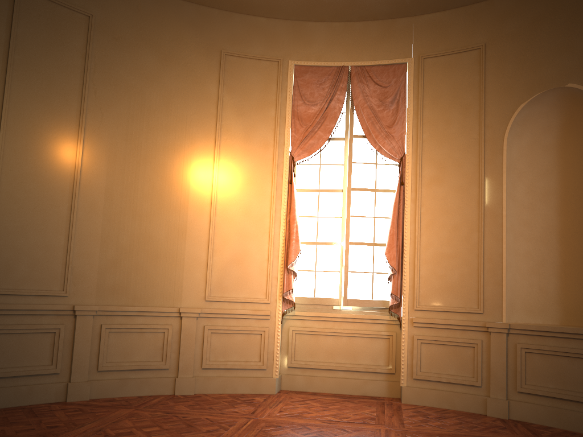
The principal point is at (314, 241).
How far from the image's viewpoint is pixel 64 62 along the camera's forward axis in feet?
15.9

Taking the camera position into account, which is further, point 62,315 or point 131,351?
point 131,351

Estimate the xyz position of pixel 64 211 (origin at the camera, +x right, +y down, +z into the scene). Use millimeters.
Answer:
(-2373, -289, 4788)

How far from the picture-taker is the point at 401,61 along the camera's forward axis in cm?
569

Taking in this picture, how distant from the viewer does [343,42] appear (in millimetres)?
5862

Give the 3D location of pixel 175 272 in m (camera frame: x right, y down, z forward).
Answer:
(-1.47, 0.32, 5.32)

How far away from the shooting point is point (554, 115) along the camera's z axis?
200 inches

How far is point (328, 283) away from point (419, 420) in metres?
1.85

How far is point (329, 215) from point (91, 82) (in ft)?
9.30

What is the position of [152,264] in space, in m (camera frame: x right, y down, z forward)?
(-1.68, 0.23, 5.23)

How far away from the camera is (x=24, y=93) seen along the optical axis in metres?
4.58

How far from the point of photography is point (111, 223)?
5.05m

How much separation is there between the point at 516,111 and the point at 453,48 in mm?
1042

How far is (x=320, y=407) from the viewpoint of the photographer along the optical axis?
193 inches

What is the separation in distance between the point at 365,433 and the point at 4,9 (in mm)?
4790

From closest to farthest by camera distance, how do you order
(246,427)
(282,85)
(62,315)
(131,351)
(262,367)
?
(246,427)
(62,315)
(131,351)
(262,367)
(282,85)

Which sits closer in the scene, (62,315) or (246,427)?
(246,427)

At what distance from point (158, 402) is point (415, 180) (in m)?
3.45

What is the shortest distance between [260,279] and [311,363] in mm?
1119

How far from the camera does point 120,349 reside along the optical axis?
16.5ft

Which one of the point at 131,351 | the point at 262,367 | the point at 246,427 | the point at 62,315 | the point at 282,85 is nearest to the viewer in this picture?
the point at 246,427

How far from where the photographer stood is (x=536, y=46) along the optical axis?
196 inches

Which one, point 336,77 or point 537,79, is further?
point 336,77
